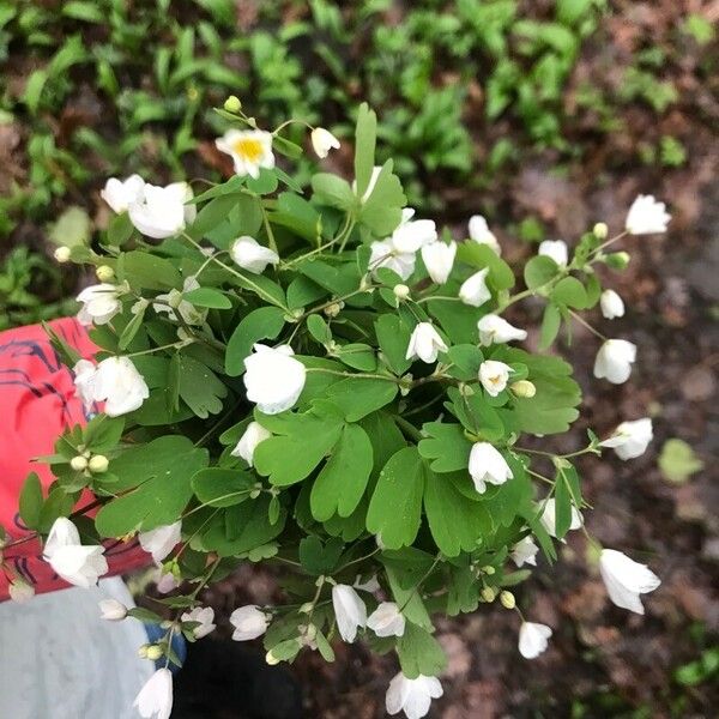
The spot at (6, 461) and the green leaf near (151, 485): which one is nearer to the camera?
green leaf near (151, 485)
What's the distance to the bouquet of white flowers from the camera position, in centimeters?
36.7
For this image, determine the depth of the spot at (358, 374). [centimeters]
37.8
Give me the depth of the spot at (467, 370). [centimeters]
37.2
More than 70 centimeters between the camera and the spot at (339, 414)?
no
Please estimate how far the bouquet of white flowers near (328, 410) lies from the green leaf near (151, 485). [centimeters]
6.1
